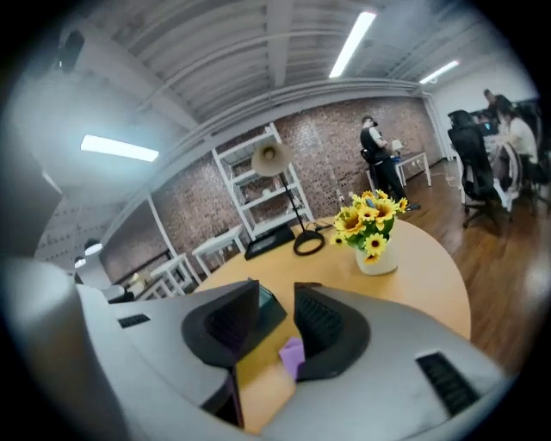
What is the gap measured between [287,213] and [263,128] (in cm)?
180.0

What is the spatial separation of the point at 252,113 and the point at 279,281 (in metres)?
2.89

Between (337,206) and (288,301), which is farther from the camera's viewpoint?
(337,206)

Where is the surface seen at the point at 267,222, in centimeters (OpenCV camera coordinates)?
(-16.1, 9.9, 231.5)

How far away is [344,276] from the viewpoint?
12.13 inches

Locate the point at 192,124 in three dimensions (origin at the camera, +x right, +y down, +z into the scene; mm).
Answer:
(-1417, -1567, 1690)

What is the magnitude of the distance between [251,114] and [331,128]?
1.66 m

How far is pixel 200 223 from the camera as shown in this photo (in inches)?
105.66

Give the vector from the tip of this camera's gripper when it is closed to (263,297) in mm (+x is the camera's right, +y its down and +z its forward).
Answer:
(-21, 126, 154)

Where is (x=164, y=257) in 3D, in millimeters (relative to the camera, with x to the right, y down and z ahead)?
(-2795, 1019, 2561)

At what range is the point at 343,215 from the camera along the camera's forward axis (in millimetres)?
301

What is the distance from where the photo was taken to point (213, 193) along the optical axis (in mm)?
2563

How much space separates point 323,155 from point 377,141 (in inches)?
43.49

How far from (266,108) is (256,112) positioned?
0.726 ft

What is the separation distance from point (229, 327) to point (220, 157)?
2.14 m

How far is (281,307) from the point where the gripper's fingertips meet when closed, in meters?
0.22

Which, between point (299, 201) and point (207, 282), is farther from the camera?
point (299, 201)

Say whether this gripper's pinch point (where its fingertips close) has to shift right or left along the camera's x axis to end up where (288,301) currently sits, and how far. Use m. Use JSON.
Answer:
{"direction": "right", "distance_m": 0.041}

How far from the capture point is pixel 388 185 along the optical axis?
1844 millimetres

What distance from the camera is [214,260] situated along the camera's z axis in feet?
9.36

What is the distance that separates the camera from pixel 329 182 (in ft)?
8.29

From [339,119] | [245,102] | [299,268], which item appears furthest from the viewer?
[339,119]

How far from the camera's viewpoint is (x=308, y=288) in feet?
0.29

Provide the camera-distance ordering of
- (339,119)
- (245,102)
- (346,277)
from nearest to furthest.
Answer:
(346,277)
(245,102)
(339,119)

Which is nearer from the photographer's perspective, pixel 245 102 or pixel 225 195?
pixel 245 102

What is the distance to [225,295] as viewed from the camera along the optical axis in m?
0.07

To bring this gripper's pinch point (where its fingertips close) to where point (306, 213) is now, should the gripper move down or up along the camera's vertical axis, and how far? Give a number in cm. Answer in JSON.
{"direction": "up", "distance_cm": 11.4}
